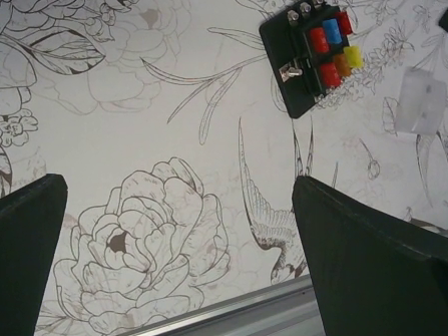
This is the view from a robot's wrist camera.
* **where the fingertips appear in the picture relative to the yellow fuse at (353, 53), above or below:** Below
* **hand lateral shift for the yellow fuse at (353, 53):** Right by 14.5 cm
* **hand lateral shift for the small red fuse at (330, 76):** Right by 12.3 cm
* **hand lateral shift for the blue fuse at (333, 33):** Right by 12.2 cm
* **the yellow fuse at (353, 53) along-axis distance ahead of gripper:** 17.2 cm
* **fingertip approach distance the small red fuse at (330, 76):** 15.3 cm
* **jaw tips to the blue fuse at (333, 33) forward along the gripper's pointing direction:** 17.1 cm
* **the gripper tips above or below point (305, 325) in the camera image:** Above
